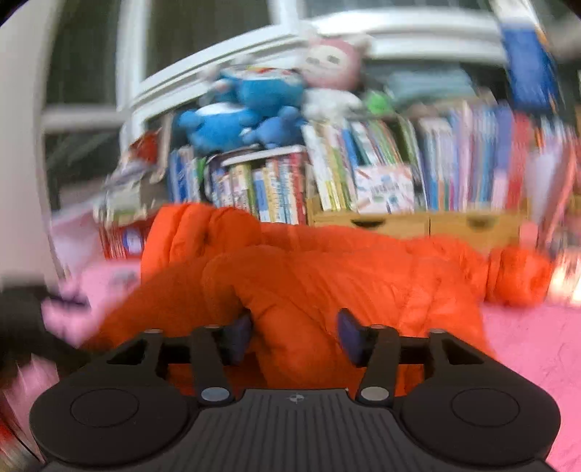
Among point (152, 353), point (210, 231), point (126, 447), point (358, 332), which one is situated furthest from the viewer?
point (210, 231)

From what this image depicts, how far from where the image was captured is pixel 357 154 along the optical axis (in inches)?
22.34

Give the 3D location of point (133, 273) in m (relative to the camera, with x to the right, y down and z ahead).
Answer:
(-0.399, 0.061, 0.579)

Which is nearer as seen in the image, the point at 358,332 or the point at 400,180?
the point at 358,332

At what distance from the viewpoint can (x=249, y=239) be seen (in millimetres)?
303

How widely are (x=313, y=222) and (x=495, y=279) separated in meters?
0.385

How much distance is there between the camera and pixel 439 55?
0.506m

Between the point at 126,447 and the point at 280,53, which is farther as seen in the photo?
the point at 280,53

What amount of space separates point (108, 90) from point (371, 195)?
42.42 inches

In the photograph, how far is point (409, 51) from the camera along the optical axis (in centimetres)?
53.1

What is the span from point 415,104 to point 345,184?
25.1cm

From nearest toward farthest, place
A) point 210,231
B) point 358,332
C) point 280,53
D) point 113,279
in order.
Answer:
point 358,332 → point 210,231 → point 113,279 → point 280,53

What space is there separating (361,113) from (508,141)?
13.62 inches

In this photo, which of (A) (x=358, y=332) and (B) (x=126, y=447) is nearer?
(B) (x=126, y=447)

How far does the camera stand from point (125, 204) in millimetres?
628

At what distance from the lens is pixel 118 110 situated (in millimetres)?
795

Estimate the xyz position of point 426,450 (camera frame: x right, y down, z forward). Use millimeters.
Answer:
(25, 38, 36)

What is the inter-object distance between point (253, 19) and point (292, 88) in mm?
389

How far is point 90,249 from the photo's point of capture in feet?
2.382

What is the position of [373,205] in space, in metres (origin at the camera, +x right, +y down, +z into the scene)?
(0.154, -0.085, 0.521)

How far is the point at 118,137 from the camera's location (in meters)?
0.840

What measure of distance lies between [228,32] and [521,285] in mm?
992

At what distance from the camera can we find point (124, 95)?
0.796 meters
